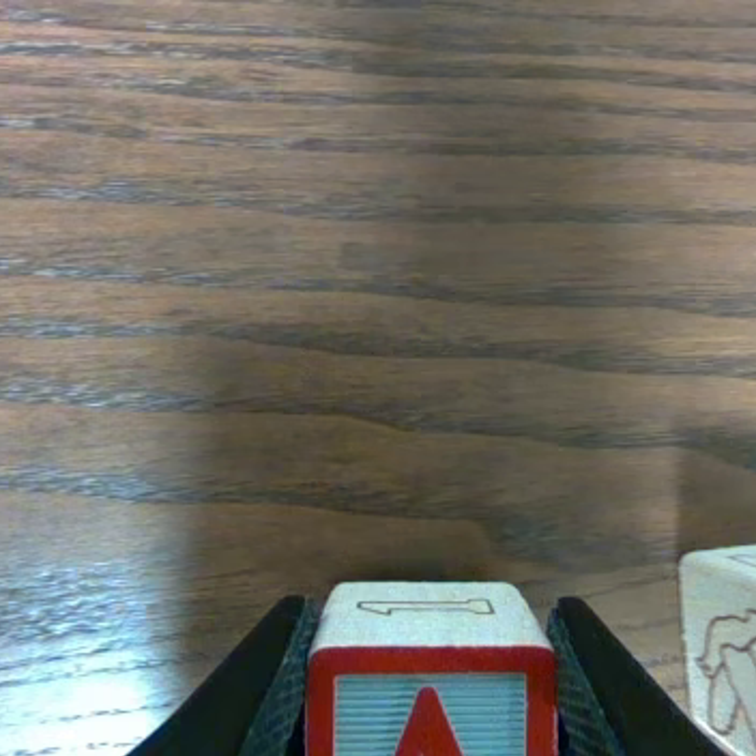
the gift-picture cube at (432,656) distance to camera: 7.6 centimeters
